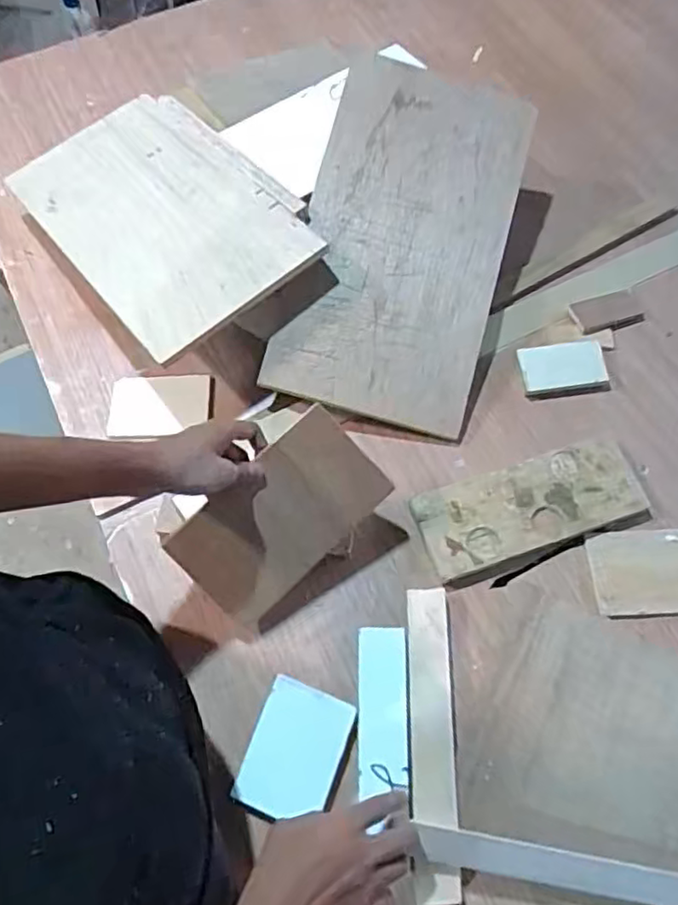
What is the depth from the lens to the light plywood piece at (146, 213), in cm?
74.0
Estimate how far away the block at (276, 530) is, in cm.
60.8
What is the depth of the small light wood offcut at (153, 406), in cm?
75.8
